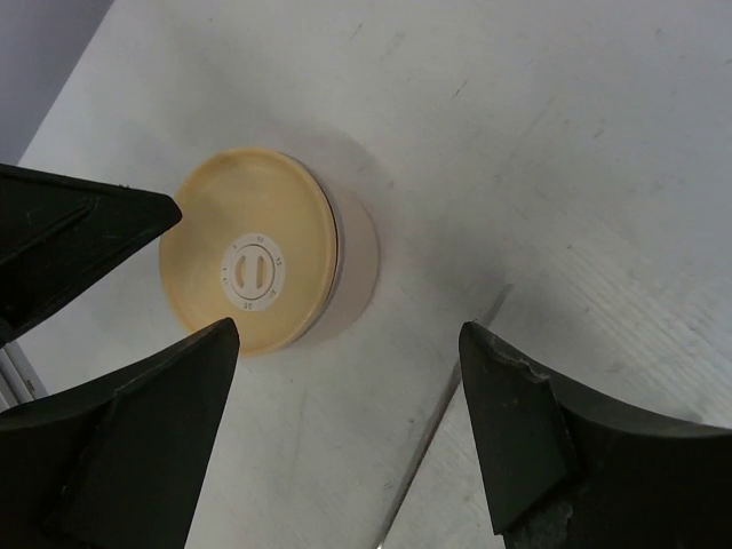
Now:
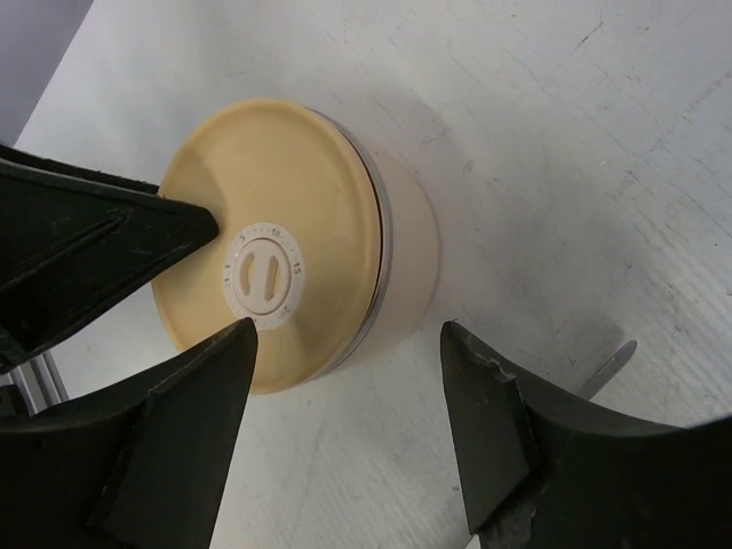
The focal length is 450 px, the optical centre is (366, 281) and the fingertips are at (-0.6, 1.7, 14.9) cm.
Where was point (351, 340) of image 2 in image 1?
[319, 314]
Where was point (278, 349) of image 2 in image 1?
[268, 322]
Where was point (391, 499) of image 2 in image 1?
[365, 441]
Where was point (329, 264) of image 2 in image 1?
[302, 260]
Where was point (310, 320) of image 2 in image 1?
[291, 300]
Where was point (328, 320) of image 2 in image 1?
[304, 300]
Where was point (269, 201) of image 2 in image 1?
[254, 219]
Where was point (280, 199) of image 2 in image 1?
[262, 216]
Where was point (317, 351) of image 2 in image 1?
[296, 324]
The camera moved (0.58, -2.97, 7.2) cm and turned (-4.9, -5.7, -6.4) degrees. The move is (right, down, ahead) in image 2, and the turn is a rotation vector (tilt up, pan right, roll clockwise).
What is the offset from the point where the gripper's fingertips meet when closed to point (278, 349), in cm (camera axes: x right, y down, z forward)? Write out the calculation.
In image 1: (268, 322)
Lens distortion: small
With the camera's turn undone = (268, 322) rotated by (4.9, 5.7, 6.4) degrees = (312, 275)
Parallax in y = 275 - 349 = -74 px
Pixels from centre = 275 - 281 = -6 px
Depth = (focal length · move down - pixels from centre · move ahead) / parallax = (450 · (-2.97) - (-6) · 7.2) / (-74) = (-1336.5 - (-43.2)) / (-74) = -1293.3 / (-74) = 17.5 cm
Right of the camera = (x - centre x) · depth / focal length = (278 - 366) · 17.5 / 450 = -3.4 cm
Down from the camera = (y - centre y) · depth / focal length = (349 - 281) · 17.5 / 450 = 2.6 cm
From the fingertips = (right, down, depth) - fingertips = (-3.4, 2.6, 17.5) - (-0.6, 1.7, 14.9) = (-2.8, 0.9, 2.6) cm
Between the fingers? no
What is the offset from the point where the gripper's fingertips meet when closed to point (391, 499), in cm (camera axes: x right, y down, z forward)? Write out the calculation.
In image 1: (365, 441)
Lens distortion: small
With the camera's turn undone = (365, 441) rotated by (4.9, 5.7, 6.4) degrees = (394, 401)
Parallax in y = 401 - 499 = -98 px
Pixels from centre = 401 - 281 = 120 px
Depth = (focal length · move down - pixels from centre · move ahead) / parallax = (450 · (-2.97) - 120 · 7.2) / (-98) = (-1336.5 - 864) / (-98) = -2200.5 / (-98) = 22.5 cm
Right of the camera ≈ 1.3 cm
Down from the camera ≈ 11.0 cm
From the fingertips = (right, down, depth) - fingertips = (1.3, 11.0, 22.5) - (-0.6, 1.7, 14.9) = (1.9, 9.3, 7.6) cm
Between the fingers? no
